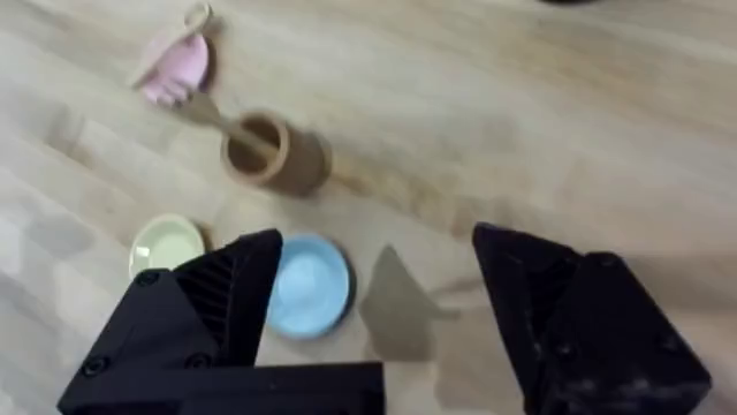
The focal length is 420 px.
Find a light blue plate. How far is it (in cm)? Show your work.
Position in the image: (311, 292)
Opposite edges: (299, 338), (324, 238)
Apparent size = √((324 − 299)² + (338 − 238)²) = 103 px
Actual size ≈ 7.8 cm
Distance from the camera = focal length × actual size / apparent size = 420 × 7.8 / 103 = 31.8 cm
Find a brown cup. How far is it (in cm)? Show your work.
Position in the image: (293, 173)
Opposite edges: (267, 186), (285, 121)
Apparent size = √((285 − 267)² + (186 − 121)²) = 67 px
Actual size ≈ 4.8 cm
Distance from the camera = focal length × actual size / apparent size = 420 × 4.8 / 67 = 30.1 cm
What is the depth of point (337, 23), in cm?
36.7
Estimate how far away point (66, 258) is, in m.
0.413
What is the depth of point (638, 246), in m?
0.273
